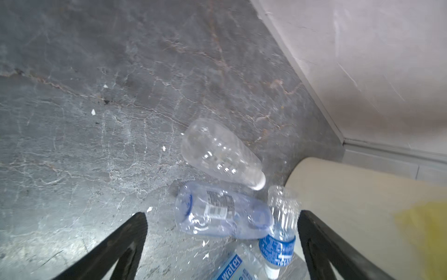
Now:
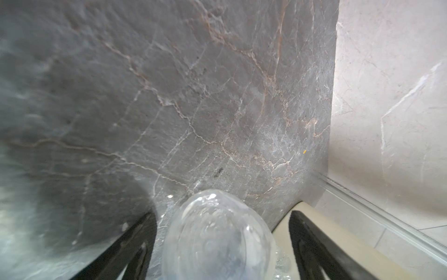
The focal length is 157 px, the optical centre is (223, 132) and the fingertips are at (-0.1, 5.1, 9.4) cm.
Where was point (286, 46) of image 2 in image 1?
[223, 41]
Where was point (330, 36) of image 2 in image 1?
[256, 24]
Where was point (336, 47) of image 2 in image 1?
[275, 27]
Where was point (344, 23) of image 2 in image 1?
[270, 10]
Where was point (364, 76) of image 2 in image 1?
[304, 37]
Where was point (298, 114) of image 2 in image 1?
[257, 79]
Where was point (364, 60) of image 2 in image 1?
[297, 27]
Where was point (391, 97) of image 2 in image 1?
[330, 43]
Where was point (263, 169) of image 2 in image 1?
[243, 121]
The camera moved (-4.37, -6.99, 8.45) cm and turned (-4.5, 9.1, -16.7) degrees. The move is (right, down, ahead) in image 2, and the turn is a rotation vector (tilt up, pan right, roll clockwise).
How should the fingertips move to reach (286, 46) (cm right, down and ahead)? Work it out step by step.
In image 1: (223, 41)
Lens distortion: small
With the camera's turn undone = (223, 41) rotated by (4.5, -9.1, 16.7) degrees = (227, 24)
Disparity in x = 227 − 286 = -59 px
Pixels from centre = 227 − 223 = 4 px
Depth = (focal length × move right − pixels from centre × move ahead) ÷ disparity = (157 × (-4.37) − 4 × 8.45) ÷ (-59) = (-686.09 − 33.8) ÷ (-59) = -719.89 ÷ (-59) = 12.2 cm
Right of the camera ≈ 5.0 cm
Down from the camera ≈ -6.3 cm
From the fingertips = (right, down, depth) − fingertips = (5.0, -6.3, 12.2) − (-0.1, 5.1, 9.4) = (5.1, -11.4, 2.8) cm
Between the fingers? no
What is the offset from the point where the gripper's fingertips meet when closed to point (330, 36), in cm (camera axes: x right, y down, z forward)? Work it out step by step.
In image 1: (256, 24)
Lens distortion: small
With the camera's turn undone = (256, 24) rotated by (4.5, -9.1, 16.7) degrees = (264, 20)
Disparity in x = 264 − 330 = -66 px
Pixels from centre = 264 − 223 = 41 px
Depth = (focal length × move right − pixels from centre × move ahead) ÷ disparity = (157 × (-4.37) − 41 × 8.45) ÷ (-66) = (-686.09 − 346.45) ÷ (-66) = -1032.54 ÷ (-66) = 15.6 cm
Right of the camera ≈ 10.6 cm
Down from the camera ≈ -8.9 cm
From the fingertips = (right, down, depth) − fingertips = (10.6, -8.9, 15.6) − (-0.1, 5.1, 9.4) = (10.7, -14.0, 6.2) cm
Between the fingers? no
